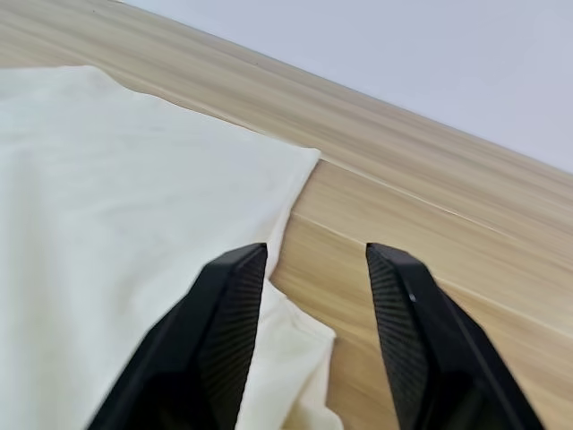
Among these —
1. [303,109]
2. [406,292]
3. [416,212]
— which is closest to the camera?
[406,292]

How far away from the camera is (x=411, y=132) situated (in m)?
0.434

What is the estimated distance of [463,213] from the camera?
292 millimetres

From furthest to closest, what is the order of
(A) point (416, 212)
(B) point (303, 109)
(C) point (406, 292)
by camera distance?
(B) point (303, 109) > (A) point (416, 212) > (C) point (406, 292)

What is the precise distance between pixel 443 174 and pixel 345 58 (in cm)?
28.1

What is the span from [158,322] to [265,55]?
0.581 metres

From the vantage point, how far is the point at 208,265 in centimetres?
7.2

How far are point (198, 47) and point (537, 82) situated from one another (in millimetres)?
549

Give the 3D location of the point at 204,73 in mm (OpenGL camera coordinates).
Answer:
(-131, 237, -409)

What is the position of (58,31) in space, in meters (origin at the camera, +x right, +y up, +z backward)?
(-0.345, 0.295, -0.393)

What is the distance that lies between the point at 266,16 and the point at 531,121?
47.9 centimetres

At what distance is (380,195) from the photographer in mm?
282

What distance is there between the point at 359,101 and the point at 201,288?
0.493 meters

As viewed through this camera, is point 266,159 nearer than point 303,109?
Yes

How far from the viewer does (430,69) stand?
443 mm

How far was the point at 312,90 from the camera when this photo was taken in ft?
1.516

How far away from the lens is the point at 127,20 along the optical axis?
19.11 inches

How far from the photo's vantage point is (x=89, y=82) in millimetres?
308

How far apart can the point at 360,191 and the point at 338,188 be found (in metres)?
0.024

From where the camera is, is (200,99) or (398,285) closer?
(398,285)

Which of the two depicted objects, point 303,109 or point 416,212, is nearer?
point 416,212

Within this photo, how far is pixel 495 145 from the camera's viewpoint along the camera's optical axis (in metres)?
0.475

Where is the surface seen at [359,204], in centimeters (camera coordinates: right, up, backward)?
(6.6, 2.6, -26.7)
